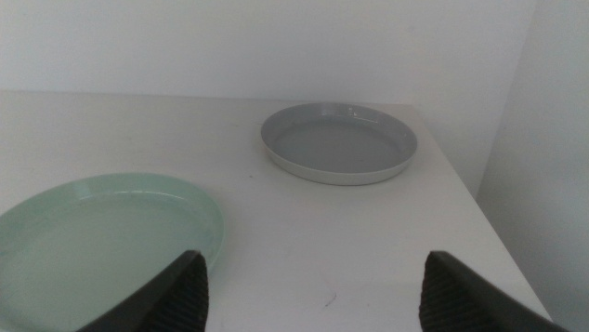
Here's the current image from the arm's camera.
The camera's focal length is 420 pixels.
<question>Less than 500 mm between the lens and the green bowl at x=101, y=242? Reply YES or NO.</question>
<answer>YES</answer>
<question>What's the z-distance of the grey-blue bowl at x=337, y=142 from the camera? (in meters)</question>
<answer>0.521 m</answer>
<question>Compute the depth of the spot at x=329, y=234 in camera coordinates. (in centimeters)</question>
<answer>37.2 cm</answer>
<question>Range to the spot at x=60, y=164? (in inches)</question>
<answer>17.2 in</answer>
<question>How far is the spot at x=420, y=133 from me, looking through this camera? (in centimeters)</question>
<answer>56.4 cm</answer>
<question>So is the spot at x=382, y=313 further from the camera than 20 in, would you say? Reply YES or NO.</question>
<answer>NO</answer>
